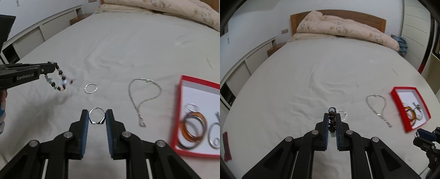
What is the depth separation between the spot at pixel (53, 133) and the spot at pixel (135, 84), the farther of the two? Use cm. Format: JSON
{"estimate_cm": 8.2}
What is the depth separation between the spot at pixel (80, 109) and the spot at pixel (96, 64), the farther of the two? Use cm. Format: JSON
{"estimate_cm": 12.4}
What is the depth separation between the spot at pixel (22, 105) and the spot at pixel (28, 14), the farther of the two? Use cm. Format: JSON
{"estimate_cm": 57.9}
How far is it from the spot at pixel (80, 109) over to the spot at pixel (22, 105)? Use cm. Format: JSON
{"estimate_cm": 22.6}
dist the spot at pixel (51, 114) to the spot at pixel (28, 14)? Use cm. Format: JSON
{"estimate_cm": 140.8}
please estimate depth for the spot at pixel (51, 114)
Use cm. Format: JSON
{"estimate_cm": 28.0}
